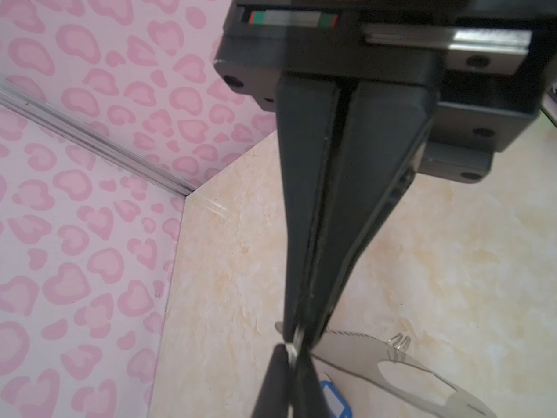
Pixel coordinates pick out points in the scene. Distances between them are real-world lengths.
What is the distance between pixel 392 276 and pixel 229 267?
12.46 inches

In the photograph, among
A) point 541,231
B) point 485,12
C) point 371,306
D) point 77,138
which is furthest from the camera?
point 77,138

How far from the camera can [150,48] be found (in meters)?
0.56

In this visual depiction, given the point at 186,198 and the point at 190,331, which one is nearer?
the point at 190,331

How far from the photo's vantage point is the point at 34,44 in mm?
542

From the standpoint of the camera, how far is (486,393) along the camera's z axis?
25.6cm

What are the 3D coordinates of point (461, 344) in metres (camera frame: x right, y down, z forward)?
(0.173, 0.120, 0.281)

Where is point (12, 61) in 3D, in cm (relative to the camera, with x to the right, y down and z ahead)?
(-50.2, -26.3, 56.1)

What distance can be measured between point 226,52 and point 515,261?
316 mm

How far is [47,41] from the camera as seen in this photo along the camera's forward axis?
1.766ft

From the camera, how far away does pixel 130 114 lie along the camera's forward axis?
0.67 meters

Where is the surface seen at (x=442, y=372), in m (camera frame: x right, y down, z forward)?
(0.156, 0.144, 0.284)

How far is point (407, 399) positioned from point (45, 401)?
54.6cm

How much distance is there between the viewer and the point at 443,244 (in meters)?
0.32

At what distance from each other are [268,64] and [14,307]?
0.63 meters

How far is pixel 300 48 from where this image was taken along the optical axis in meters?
0.09

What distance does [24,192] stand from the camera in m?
0.57

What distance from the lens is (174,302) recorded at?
652 millimetres

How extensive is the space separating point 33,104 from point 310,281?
0.76 metres

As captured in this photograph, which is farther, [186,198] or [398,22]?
[186,198]

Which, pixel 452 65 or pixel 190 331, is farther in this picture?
pixel 190 331

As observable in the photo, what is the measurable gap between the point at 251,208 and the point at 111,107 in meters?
0.38

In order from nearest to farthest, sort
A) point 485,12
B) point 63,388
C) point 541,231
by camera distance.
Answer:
1. point 485,12
2. point 541,231
3. point 63,388
